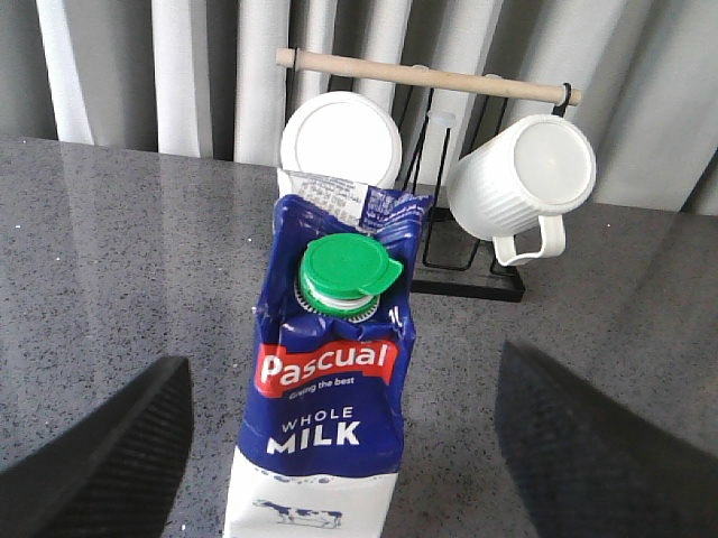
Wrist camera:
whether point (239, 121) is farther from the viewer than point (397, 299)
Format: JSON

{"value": true}

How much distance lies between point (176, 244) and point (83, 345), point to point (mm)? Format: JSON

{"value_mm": 128}

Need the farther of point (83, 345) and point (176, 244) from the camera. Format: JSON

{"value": "point (176, 244)"}

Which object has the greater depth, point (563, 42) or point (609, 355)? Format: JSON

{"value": "point (563, 42)"}

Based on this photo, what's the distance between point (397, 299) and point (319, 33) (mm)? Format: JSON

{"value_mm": 395}

